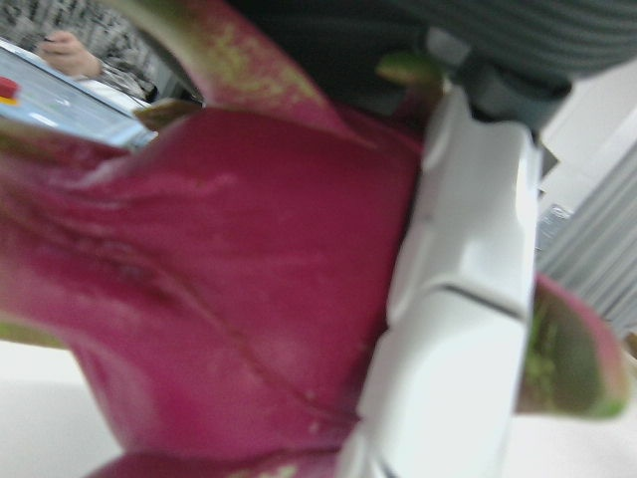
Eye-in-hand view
From where this photo was taken, how far away is the fruit at (199, 299) in millimetres?
It's roughly 83 mm from the lens.
Now find how far the point at (241, 393) is from the fruit at (199, 299). I need it in millimetres.
Close to 19 mm.
For this image, determine the depth of the point at (150, 25). I need it in millimetres.
Around 80 mm.
